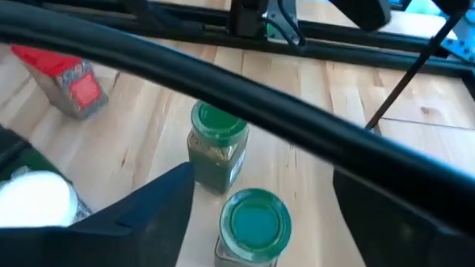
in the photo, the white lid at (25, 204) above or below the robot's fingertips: Below.
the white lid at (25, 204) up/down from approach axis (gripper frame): Down by 3.9 centimeters.
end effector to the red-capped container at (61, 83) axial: 16.7 centimeters.
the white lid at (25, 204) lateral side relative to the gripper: Left.
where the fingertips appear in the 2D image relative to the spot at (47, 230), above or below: Above.
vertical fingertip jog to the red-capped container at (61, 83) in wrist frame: Up by 0.5 centimeters.
